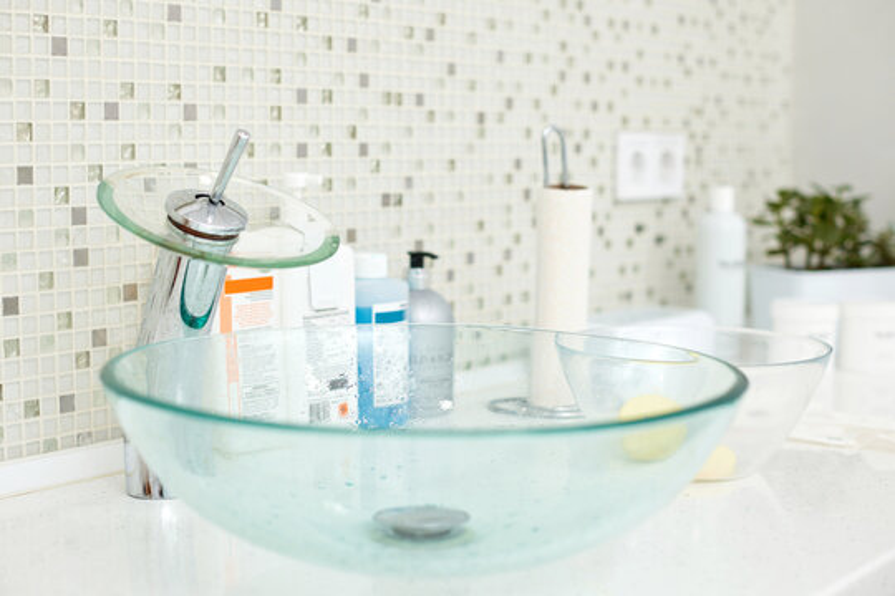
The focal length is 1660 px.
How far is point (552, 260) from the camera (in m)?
1.775
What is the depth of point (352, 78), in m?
1.796
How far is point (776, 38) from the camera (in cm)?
249.4
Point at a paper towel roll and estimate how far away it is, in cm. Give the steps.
Position in the image: (559, 285)
Edge pixels: (549, 408), (569, 187)
Span in the image = √((569 − 549)² + (408 − 187)²) = 222 px
True span ≈ 23.6 cm
Depth = focal length × true span / span in the image = 1660 × 23.6 / 222 = 176.5 cm
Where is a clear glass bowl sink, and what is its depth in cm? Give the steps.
Position in the image: (420, 459)
Edge pixels: (121, 424), (713, 444)
Span in the image = √((713 − 121)² + (444 − 424)²) = 592 px
True span ≈ 45.9 cm
Depth = focal length × true span / span in the image = 1660 × 45.9 / 592 = 128.7 cm
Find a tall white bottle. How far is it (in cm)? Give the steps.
Position in the image: (721, 260)
Edge pixels: (720, 187), (723, 325)
Span in the image = √((723 − 720)² + (325 − 187)²) = 138 px
True span ≈ 18.5 cm
Depth = focal length × true span / span in the image = 1660 × 18.5 / 138 = 222.5 cm
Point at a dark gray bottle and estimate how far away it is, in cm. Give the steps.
Position in the image: (430, 343)
Edge pixels: (423, 252), (435, 414)
Span in the image = √((435 − 423)² + (414 − 252)²) = 162 px
True span ≈ 16.0 cm
Depth = focal length × true span / span in the image = 1660 × 16.0 / 162 = 164.0 cm
